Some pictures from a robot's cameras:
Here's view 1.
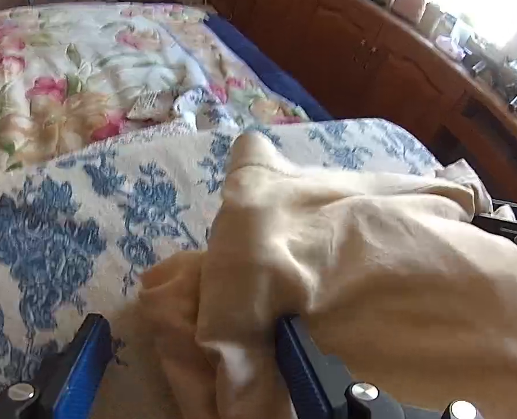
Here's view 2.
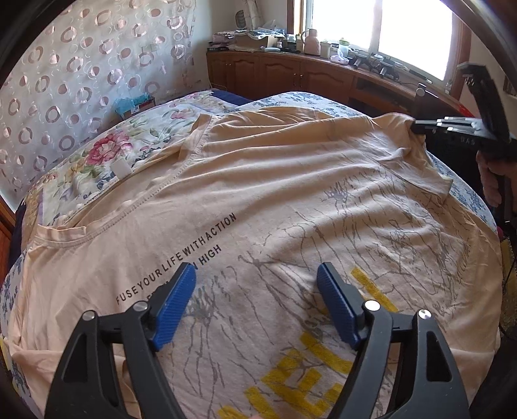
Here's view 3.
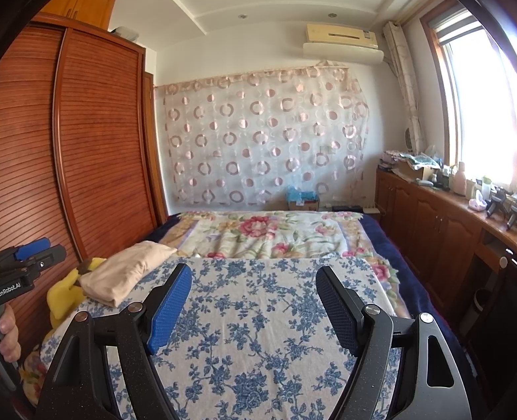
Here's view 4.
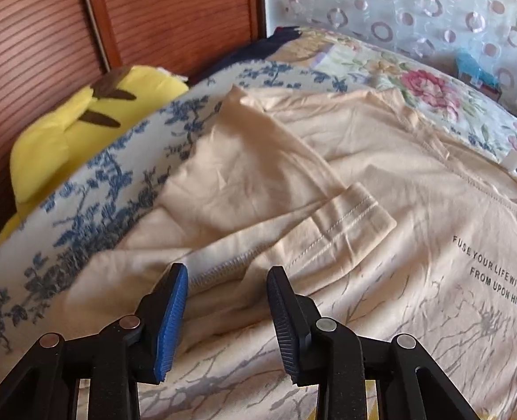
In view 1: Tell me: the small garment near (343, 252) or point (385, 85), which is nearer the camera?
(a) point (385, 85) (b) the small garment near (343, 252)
b
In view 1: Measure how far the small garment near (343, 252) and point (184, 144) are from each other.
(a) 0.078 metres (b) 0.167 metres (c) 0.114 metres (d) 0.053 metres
c
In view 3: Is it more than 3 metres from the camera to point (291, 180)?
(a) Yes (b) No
b
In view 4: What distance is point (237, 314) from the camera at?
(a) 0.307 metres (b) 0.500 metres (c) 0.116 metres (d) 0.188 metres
c
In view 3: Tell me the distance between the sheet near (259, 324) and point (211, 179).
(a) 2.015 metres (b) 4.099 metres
a
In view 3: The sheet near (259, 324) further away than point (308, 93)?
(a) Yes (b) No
b
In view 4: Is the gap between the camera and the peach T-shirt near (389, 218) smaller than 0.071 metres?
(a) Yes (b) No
b
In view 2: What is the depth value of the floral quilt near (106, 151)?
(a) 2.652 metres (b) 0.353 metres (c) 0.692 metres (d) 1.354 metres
c
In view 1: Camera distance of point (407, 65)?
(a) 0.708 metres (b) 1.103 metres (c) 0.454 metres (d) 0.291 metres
b
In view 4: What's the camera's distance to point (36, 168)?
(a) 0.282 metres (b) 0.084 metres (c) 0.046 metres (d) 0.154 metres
a
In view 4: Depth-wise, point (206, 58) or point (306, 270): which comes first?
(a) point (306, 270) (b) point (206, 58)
a
